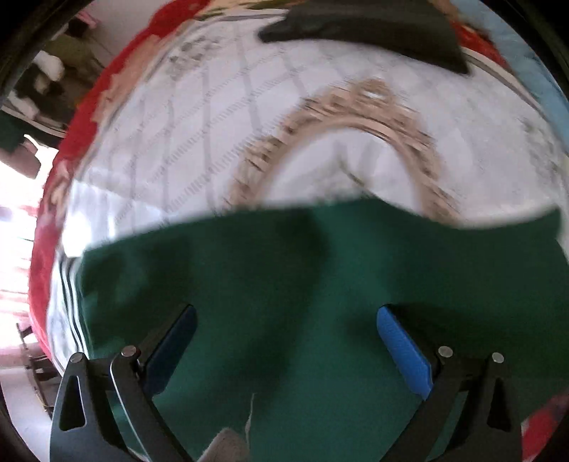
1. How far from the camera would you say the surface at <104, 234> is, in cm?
22.4 centimeters
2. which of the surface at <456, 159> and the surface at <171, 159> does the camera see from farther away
the surface at <171, 159>
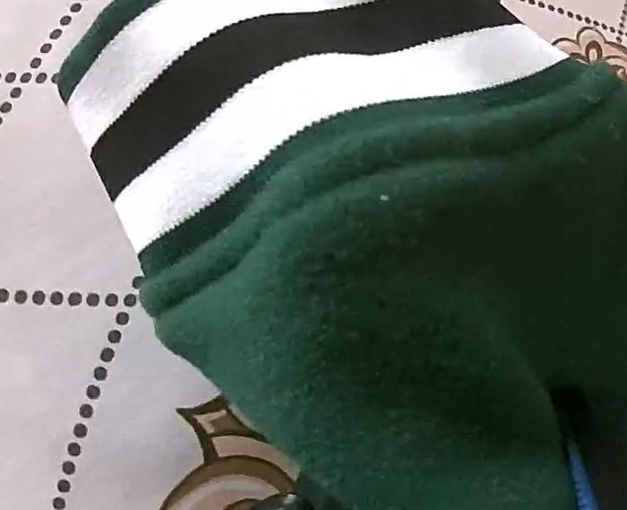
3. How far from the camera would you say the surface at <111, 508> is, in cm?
13.5 centimeters
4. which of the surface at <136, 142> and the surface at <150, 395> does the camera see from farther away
the surface at <150, 395>
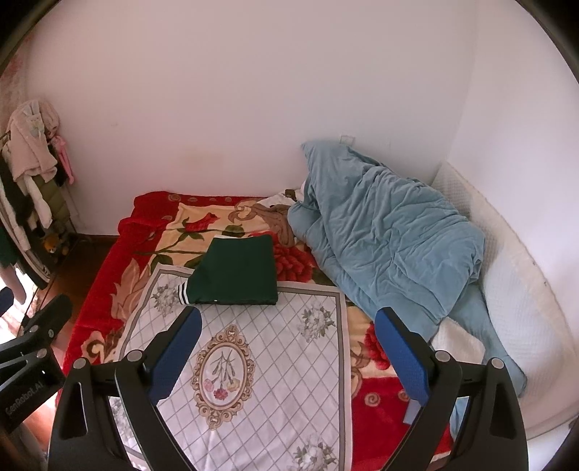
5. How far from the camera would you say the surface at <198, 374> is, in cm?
76.8 centimeters
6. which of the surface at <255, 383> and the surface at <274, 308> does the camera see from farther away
the surface at <274, 308>
